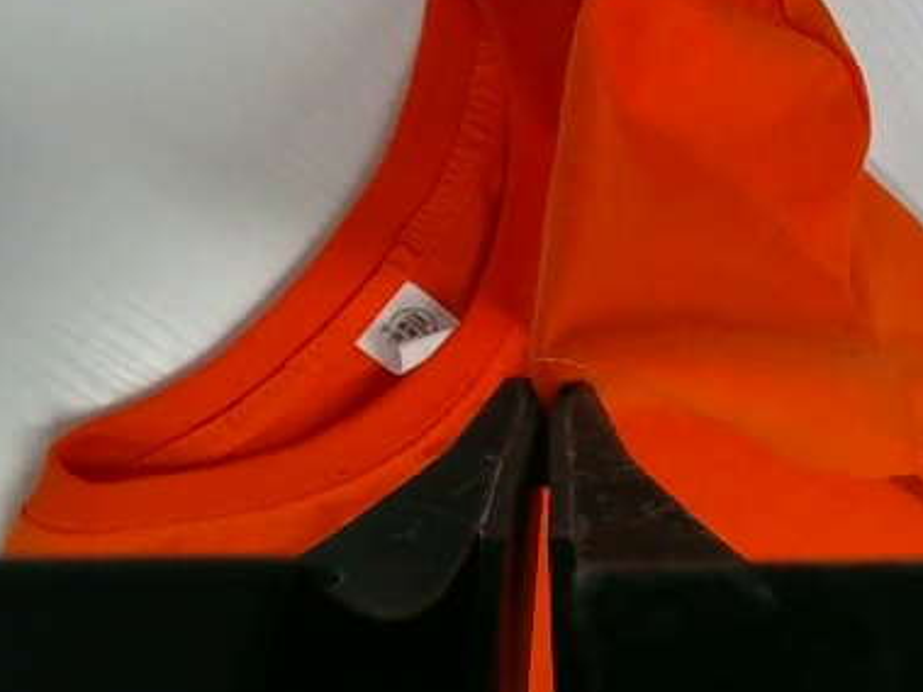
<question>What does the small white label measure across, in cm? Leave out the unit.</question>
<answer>2.5</answer>
